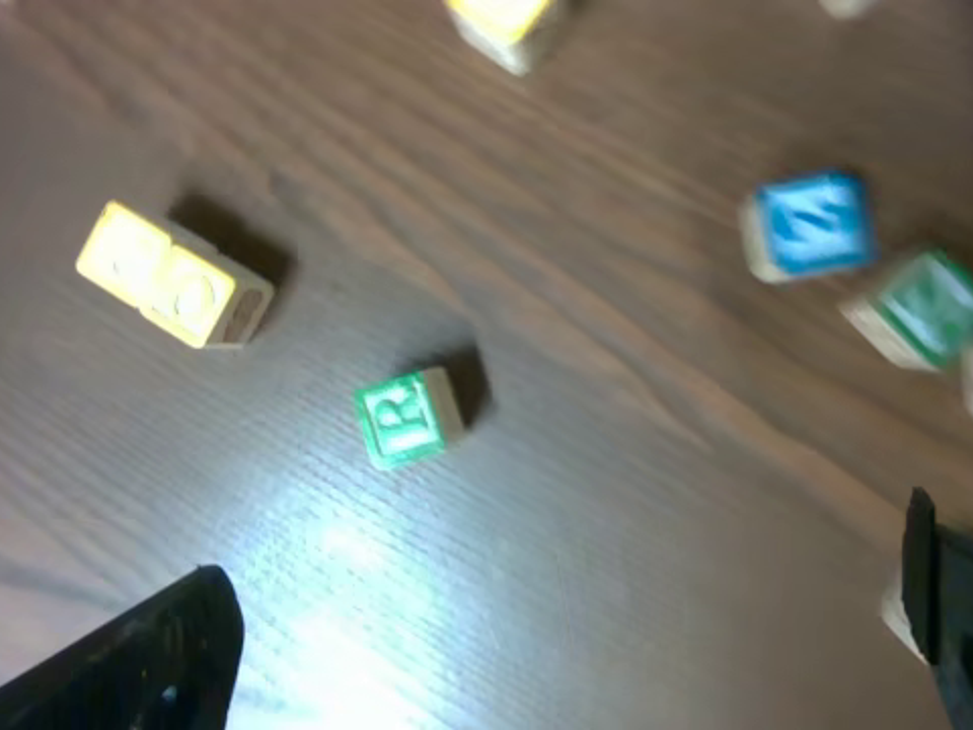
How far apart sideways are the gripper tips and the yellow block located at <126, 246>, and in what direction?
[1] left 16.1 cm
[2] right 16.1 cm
[1]

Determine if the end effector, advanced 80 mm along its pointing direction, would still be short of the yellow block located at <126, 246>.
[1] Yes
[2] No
[1]

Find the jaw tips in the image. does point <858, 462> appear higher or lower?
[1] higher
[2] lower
[1]

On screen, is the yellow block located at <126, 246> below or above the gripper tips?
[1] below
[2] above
[2]

